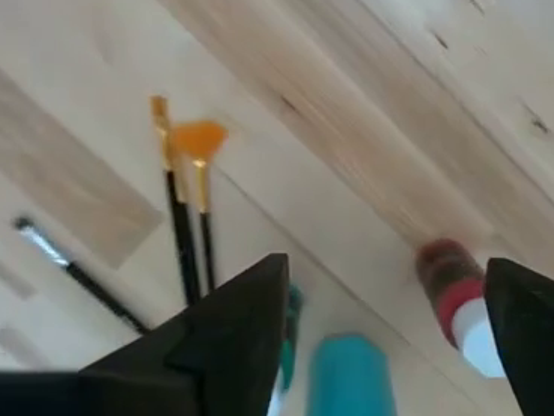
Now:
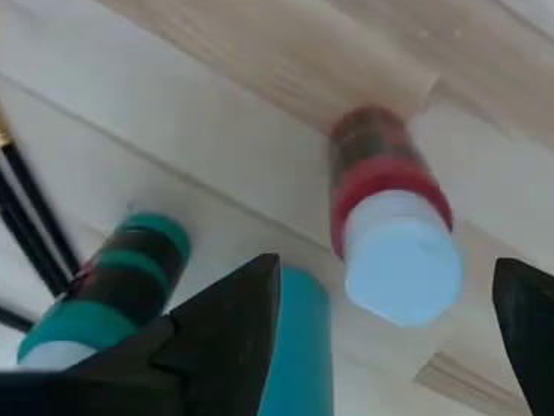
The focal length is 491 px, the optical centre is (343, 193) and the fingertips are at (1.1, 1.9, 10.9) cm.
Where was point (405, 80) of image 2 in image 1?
[475, 228]
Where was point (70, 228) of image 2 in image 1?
[221, 279]
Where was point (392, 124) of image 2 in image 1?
[467, 256]
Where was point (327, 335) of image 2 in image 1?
[389, 384]
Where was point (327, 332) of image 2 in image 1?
[389, 382]
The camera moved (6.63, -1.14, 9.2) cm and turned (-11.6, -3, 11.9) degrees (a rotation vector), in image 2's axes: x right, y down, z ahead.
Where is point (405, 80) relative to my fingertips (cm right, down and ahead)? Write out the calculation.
Match in image 1: (475, 228)
Lens distortion: small
Without the rotation = (475, 228) rotated by (11.6, 3, -11.9) degrees = (499, 97)
Shift in x = 499 - 405 = 94 px
Pixels from centre = 499 - 343 = 156 px
Depth = (focal length · move right - pixels from centre · move ahead) / shift = (491 · 6.63 - 156 · 9.2) / 94 = (3255.33 - 1435.2) / 94 = 1820.13 / 94 = 19.4 cm
Right of the camera = (x - centre x) · depth / focal length = (405 - 343) · 19.4 / 491 = 2.4 cm
Down from the camera = (y - centre y) · depth / focal length = (80 - 193) · 19.4 / 491 = -4.5 cm
Offset = (right, down, depth) - fingertips = (2.4, -4.5, 19.4) - (1.1, 1.9, 10.9) = (1.3, -6.4, 8.5) cm
Between the fingers? no
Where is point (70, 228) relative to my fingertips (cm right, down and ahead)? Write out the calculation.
Match in image 1: (221, 279)
Lens distortion: small
Without the rotation = (221, 279) rotated by (11.6, 3, -11.9) degrees = (259, 199)
Shift in x = 259 - 70 = 189 px
Pixels from centre = 259 - 343 = -84 px
Depth = (focal length · move right - pixels from centre · move ahead) / shift = (491 · 6.63 - (-84) · 9.2) / 189 = (3255.33 - (-772.8)) / 189 = 4028.13 / 189 = 21.3 cm
Right of the camera ≈ -12.0 cm
Down from the camera ≈ 1.5 cm
Offset = (right, down, depth) - fingertips = (-12.0, 1.5, 21.3) - (1.1, 1.9, 10.9) = (-13.1, -0.4, 10.4) cm
Between the fingers? no
